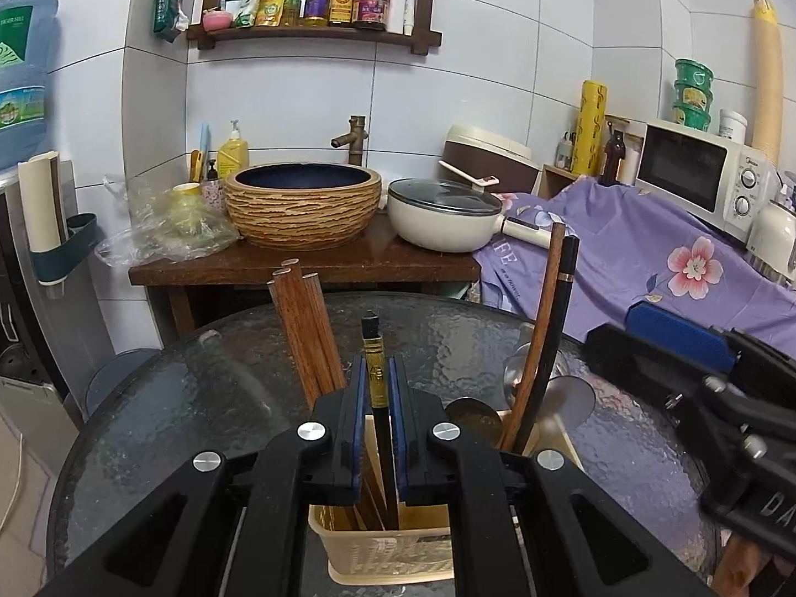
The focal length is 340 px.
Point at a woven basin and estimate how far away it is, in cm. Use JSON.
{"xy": [293, 206], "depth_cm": 63.9}
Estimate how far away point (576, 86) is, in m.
1.014
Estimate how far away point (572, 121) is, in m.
1.085
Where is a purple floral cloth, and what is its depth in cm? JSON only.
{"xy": [643, 248], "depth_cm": 70.0}
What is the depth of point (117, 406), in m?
0.302
